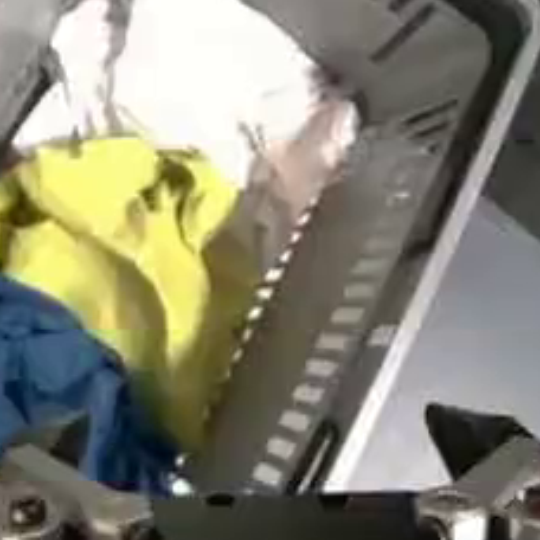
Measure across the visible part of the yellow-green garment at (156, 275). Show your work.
Physical size ≈ 18.2 cm
Edge pixels: (15, 166), (236, 336)
Size in the image = √((236 - 15)² + (336 - 166)²) = 279 px
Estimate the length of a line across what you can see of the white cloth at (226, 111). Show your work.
Physical size ≈ 22.5 cm
Edge pixels: (55, 31), (338, 163)
Size in the image = √((338 - 55)² + (163 - 31)²) = 312 px
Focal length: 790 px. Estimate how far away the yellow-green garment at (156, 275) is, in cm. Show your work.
Depth = focal length × physical size / size in the image = 790 × 18.2 / 279 = 51.5 cm
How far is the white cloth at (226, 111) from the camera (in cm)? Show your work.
Depth = focal length × physical size / size in the image = 790 × 22.5 / 312 = 57.0 cm
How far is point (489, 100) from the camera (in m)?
0.43
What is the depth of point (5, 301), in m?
0.48
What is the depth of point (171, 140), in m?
0.55
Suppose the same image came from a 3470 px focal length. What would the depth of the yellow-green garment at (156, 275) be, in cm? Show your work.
Depth = focal length × physical size / size in the image = 3470 × 18.2 / 279 = 226.4 cm
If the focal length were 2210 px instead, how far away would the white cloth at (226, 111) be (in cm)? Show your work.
Depth = focal length × physical size / size in the image = 2210 × 22.5 / 312 = 159.4 cm
